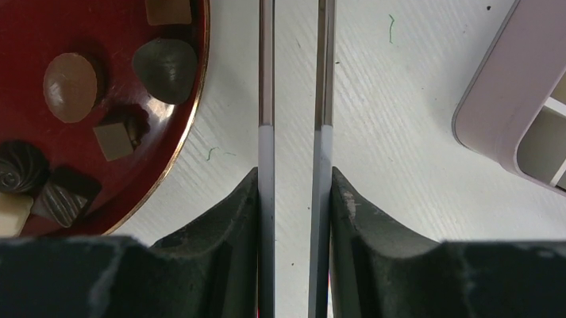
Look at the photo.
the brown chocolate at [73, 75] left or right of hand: left
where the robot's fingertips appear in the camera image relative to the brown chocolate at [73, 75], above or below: below
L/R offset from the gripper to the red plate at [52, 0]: left: 12.3 centimeters
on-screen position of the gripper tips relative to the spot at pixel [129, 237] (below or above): above
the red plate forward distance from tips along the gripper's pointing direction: 8.0 centimeters
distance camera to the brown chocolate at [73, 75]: 16.7 centimeters
